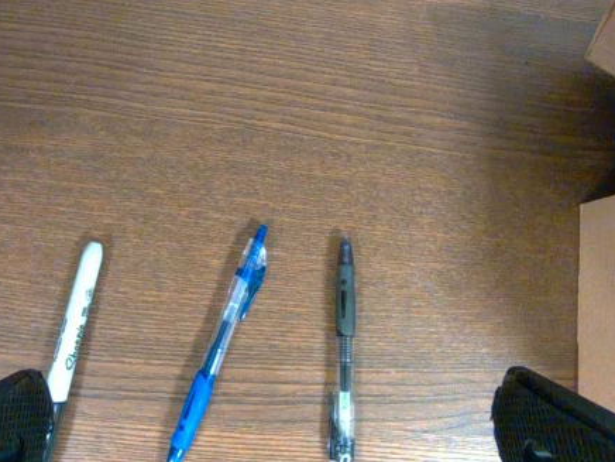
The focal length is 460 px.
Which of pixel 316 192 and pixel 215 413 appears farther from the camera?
pixel 316 192

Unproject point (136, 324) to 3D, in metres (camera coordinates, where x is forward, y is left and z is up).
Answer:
(0.253, 0.097, -0.053)

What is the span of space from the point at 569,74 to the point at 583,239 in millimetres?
114

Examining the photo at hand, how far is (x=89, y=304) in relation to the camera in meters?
0.245

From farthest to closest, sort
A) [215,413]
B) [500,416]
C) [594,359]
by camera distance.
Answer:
[594,359]
[215,413]
[500,416]

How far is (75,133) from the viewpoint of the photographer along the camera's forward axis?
26.5 centimetres

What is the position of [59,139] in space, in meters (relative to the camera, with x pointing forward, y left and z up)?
(0.263, 0.147, 0.055)

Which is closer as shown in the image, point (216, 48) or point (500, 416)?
point (500, 416)

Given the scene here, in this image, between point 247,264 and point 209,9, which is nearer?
point 247,264

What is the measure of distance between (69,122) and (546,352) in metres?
0.320

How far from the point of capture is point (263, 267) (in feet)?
0.868

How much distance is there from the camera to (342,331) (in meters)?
0.264

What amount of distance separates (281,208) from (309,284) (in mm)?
48

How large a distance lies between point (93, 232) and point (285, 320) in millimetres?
122

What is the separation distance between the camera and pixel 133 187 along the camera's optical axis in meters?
0.265

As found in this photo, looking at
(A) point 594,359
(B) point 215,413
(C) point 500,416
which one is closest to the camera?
(C) point 500,416

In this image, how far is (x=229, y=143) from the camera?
0.277 m

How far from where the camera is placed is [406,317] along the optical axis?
0.276 metres

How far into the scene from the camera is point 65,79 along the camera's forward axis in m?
0.269

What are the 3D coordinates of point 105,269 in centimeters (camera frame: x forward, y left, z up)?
(25.5, 11.6, -2.2)

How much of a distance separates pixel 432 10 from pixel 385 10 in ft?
0.106

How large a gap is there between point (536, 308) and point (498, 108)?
0.427ft

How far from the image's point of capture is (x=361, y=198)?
28.4 cm
